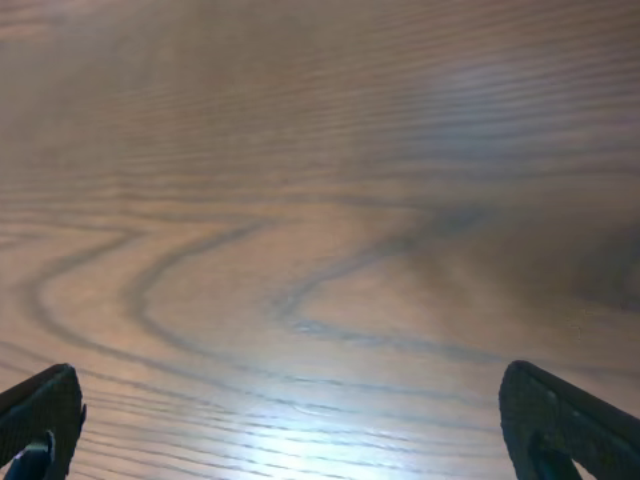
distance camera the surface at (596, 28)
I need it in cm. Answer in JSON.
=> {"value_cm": 19.7}
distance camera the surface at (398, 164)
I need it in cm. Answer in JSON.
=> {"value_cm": 21.4}
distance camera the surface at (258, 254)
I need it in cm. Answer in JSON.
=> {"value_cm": 23.0}
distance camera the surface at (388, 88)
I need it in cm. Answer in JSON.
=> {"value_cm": 22.3}
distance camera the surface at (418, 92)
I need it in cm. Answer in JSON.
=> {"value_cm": 21.8}
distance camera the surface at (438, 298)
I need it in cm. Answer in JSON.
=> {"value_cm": 19.7}
